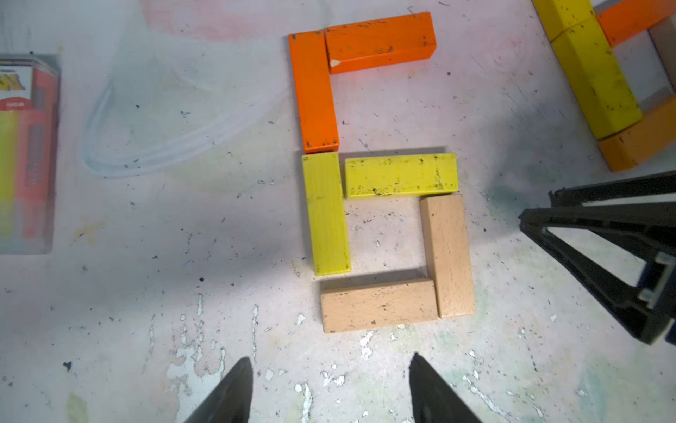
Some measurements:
length estimate for the orange block seen at (367,44):
0.088 meters
object width the tan plank seen at (442,210):
0.032 meters
camera depth of the orange block seen at (367,44):
0.190 meters
